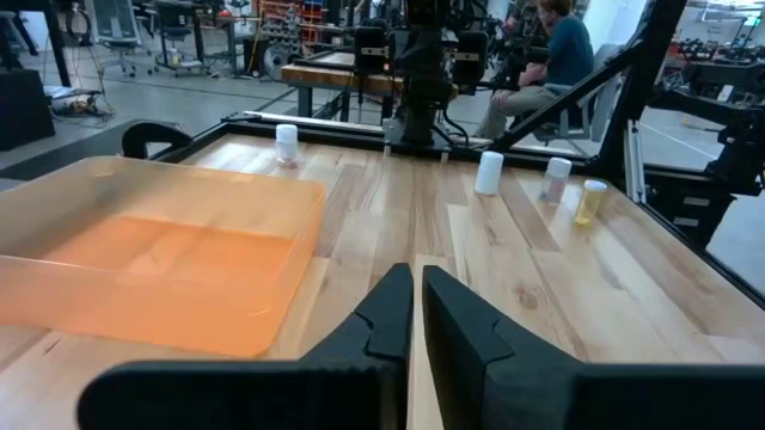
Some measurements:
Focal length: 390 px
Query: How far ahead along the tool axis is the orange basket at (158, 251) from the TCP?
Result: 25.3 centimeters
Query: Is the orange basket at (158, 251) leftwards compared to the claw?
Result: yes
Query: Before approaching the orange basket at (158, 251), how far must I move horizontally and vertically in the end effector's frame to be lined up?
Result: left 23.8 centimeters; down 10.7 centimeters
